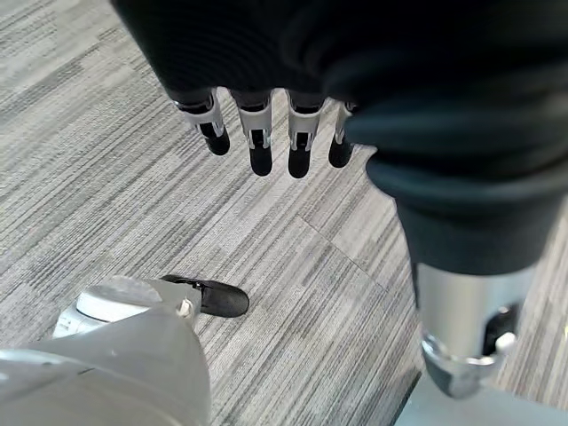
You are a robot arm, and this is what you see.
Q1. Tell me by how much the spot at pixel column 382, row 317 is farther from the camera than the spot at pixel column 74, row 328.
A1. The gap is 34.6 cm.

Q2. Tell me by how much the spot at pixel column 246, row 249 is farther from the camera than the spot at pixel column 121, row 323.
A2. The gap is 34.4 cm.

Q3. How distant is the spot at pixel column 121, row 323 from the spot at pixel column 382, row 317?
A3. 52.5 cm or so.

Q4. Tell me the distance from the viewpoint to the spot at pixel column 271, row 406.
A4. Depth: 52.5 cm.

Q5. Estimate how far from the lens the spot at pixel column 55, row 94 is.
A5. 55.3 cm, roughly.

Q6. The spot at pixel column 170, row 240: less than 20 cm from camera? Return a boolean.
A6. False

